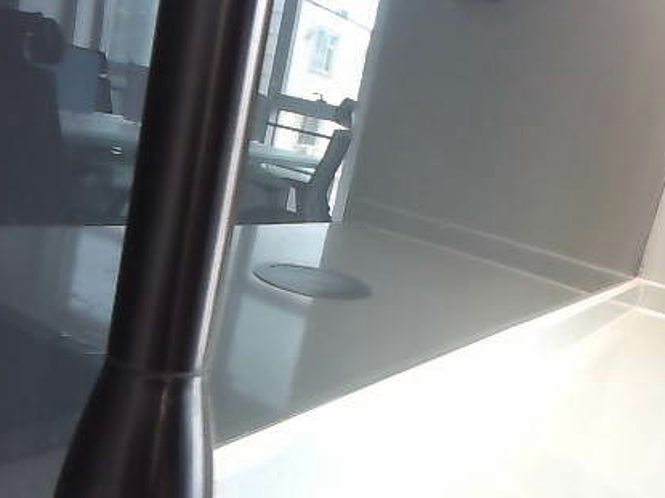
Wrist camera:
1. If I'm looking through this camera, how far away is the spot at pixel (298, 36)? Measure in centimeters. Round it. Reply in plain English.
Looking through the camera, the spot at pixel (298, 36) is about 33 centimeters away.
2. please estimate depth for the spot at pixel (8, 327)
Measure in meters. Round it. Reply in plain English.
The spot at pixel (8, 327) is at a depth of 0.24 meters.
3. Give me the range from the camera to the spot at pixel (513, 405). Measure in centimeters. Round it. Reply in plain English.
The depth of the spot at pixel (513, 405) is 65 centimeters.
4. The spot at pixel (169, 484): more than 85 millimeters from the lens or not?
Yes
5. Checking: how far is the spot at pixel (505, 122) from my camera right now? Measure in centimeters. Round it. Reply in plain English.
The spot at pixel (505, 122) lies at roughly 56 centimeters from the camera.
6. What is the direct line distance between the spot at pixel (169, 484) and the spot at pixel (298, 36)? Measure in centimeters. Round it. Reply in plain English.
The spot at pixel (169, 484) and the spot at pixel (298, 36) are 22 centimeters apart.
